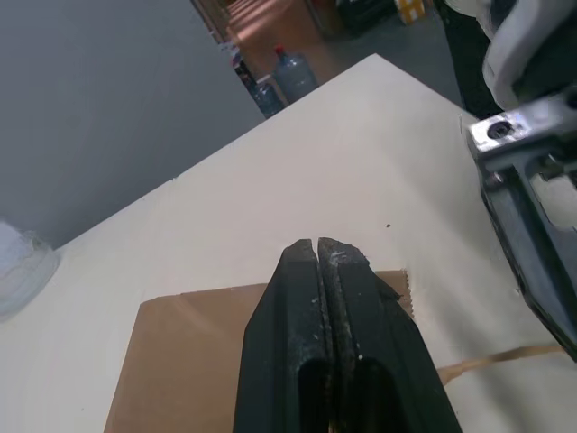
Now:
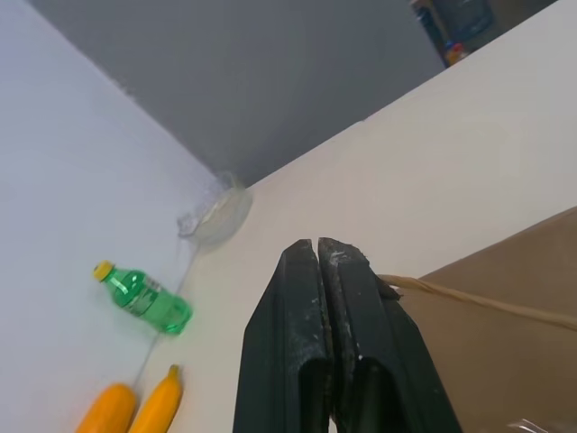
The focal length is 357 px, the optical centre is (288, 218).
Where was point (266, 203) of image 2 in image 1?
[74, 263]
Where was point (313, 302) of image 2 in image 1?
on the gripper
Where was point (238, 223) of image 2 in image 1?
[38, 287]
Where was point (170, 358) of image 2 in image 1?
out of view
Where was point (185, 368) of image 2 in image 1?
out of view
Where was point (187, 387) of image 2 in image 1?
out of view
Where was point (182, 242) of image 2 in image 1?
out of view
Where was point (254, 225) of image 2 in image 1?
[56, 289]
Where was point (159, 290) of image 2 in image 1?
out of view
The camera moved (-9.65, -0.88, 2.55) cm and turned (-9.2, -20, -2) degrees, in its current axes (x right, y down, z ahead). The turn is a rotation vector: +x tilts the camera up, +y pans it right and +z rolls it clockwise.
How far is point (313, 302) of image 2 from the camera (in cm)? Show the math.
Same point in image 1: it moves with the camera, so can't triangulate
Estimated depth ≈ 6.7 cm
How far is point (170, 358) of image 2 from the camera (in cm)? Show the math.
Same point in image 1: out of view, so can't triangulate
Estimated depth ≈ 53.5 cm
